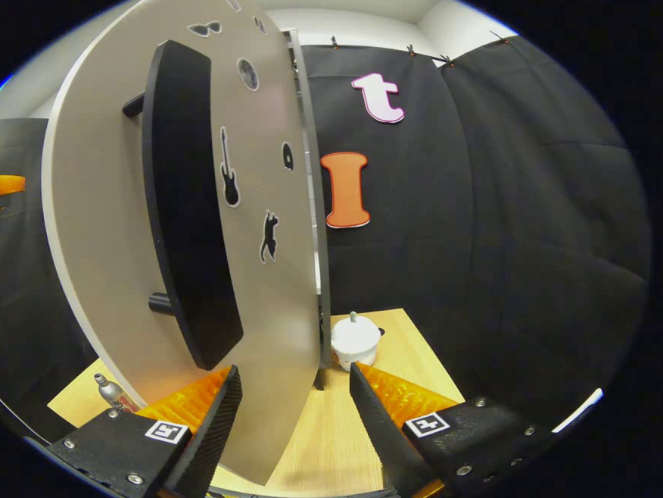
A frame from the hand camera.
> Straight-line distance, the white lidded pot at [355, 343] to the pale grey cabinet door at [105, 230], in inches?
23.2
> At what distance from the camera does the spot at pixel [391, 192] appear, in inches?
33.0
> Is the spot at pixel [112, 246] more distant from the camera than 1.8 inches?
Yep
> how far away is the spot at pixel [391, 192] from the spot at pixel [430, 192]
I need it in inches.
6.4
